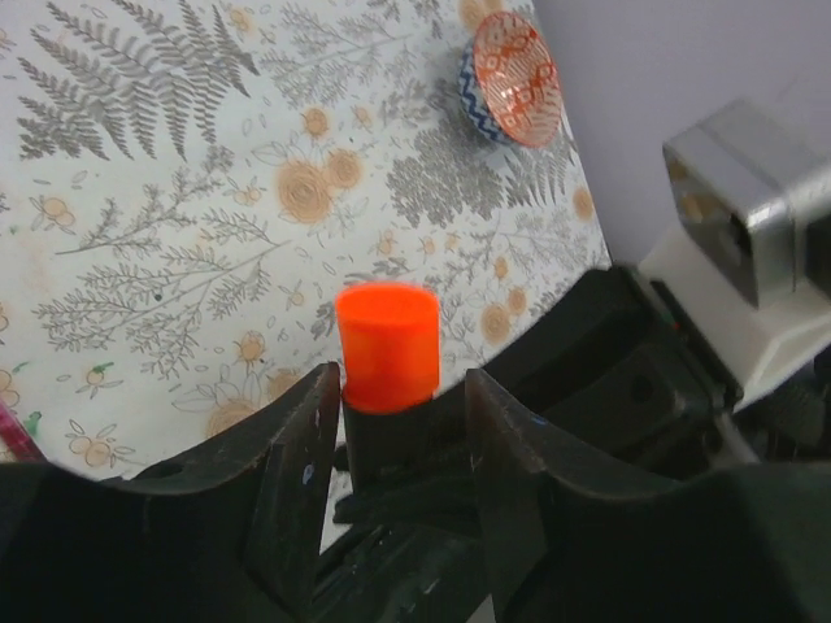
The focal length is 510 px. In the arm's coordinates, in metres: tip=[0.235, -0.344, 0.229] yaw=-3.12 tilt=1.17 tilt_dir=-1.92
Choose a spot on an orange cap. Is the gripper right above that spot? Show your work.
Orange cap: pixel (387, 321)
Spot straight below the gripper: (400, 377)
Error right in the picture ~ -0.019 m
Error up in the picture ~ 0.013 m
Picture right, in the arm's axes = (cos(yaw), sin(yaw)) = (cos(-3.12), sin(-3.12)) = (-1.000, -0.022)
Picture up, in the arm's axes = (-sin(yaw), cos(yaw)) = (0.022, -1.000)
Move = error right * picture right + error up * picture up = -0.019 * (-1.000, -0.022) + 0.013 * (0.022, -1.000) = (0.019, -0.013) m
New position = tip + move = (0.235, -0.344) + (0.019, -0.013) = (0.254, -0.357) m
Length of the move = sqrt(0.019**2 + (-0.013)**2) = 0.023 m
Lined up (within 0.02 m)? 0.023 >= 0.02, so no
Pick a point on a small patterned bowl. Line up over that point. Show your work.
Small patterned bowl: pixel (509, 85)
Spot straight below the gripper: (400, 377)
Error right in the picture ~ 0.272 m
Error up in the picture ~ 0.295 m
Picture right, in the arm's axes = (cos(yaw), sin(yaw)) = (cos(-3.12), sin(-3.12)) = (-1.000, -0.022)
Picture up, in the arm's axes = (-sin(yaw), cos(yaw)) = (0.022, -1.000)
Move = error right * picture right + error up * picture up = 0.272 * (-1.000, -0.022) + 0.295 * (0.022, -1.000) = (-0.266, -0.301) m
New position = tip + move = (0.235, -0.344) + (-0.266, -0.301) = (-0.031, -0.645) m
Length of the move = sqrt((-0.266)**2 + (-0.301)**2) = 0.402 m
Lined up to begin with (within 0.02 m)? 0.402 >= 0.02, so no
